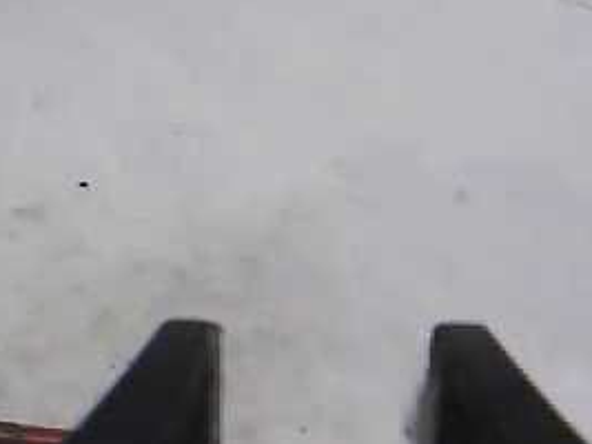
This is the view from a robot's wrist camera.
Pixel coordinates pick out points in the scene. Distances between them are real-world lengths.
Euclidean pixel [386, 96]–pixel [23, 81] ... 21.5 cm
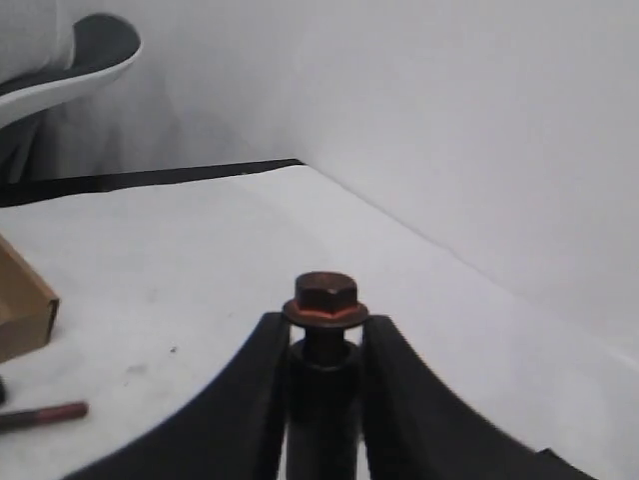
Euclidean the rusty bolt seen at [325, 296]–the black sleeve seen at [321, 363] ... 1.4 cm
